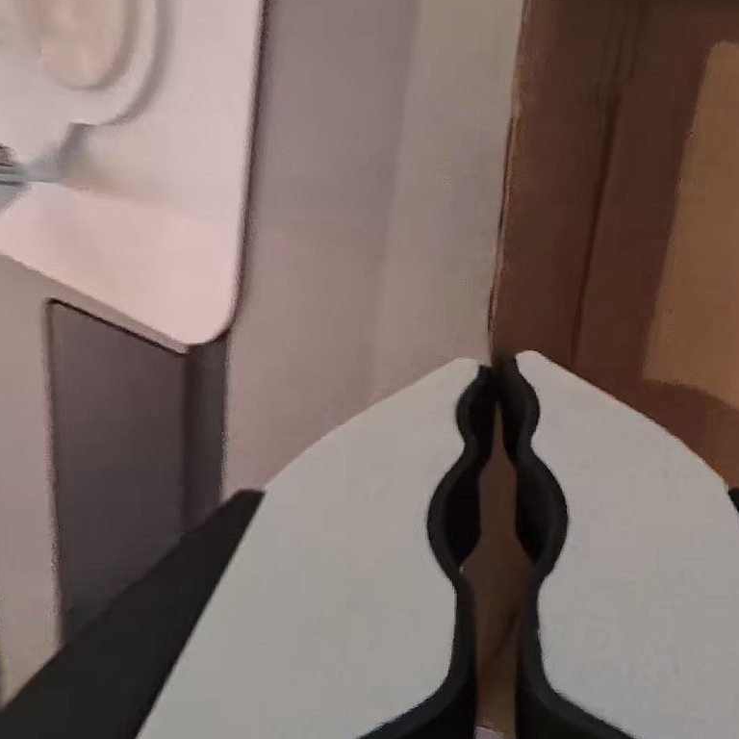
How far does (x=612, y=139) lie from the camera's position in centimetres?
15.1

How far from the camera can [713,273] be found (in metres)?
0.144

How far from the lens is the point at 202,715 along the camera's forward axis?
0.070 m

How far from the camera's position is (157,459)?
14.32 inches

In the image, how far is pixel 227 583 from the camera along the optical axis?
3.31 inches
